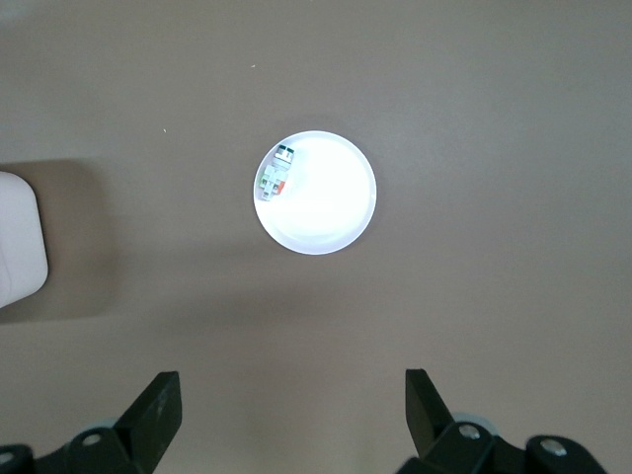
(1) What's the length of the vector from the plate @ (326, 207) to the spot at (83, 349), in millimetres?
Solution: ~469 mm
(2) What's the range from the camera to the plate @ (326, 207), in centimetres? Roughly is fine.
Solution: ~59 cm
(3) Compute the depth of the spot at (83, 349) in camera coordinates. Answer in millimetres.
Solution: ~634 mm
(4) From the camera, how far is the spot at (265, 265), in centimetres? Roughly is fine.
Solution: ~61 cm
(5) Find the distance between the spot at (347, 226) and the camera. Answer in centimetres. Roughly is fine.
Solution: ~59 cm
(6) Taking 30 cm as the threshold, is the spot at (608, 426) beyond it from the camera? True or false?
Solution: true
